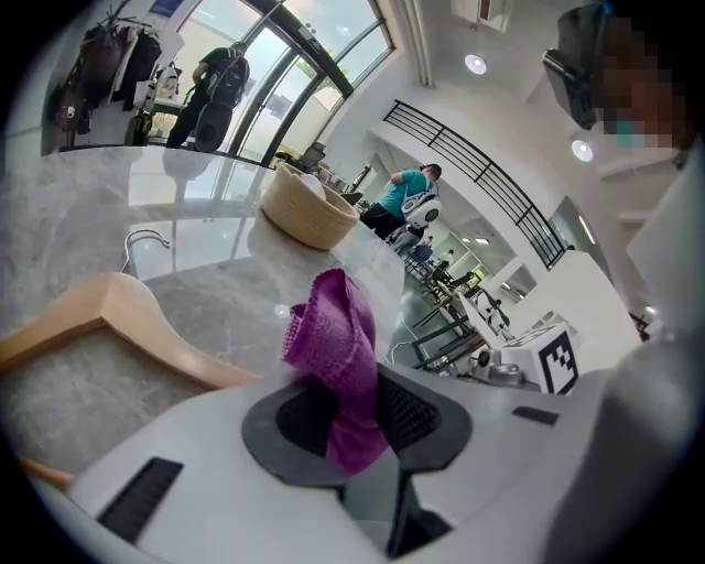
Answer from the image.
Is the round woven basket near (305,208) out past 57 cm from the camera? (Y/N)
N.

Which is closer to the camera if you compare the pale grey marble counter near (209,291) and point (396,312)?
pale grey marble counter near (209,291)

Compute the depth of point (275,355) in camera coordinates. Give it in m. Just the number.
0.136

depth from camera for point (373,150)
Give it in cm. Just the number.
475.6

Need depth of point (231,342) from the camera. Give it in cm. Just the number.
11.7

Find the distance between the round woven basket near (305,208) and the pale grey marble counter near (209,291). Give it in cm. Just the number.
18.5

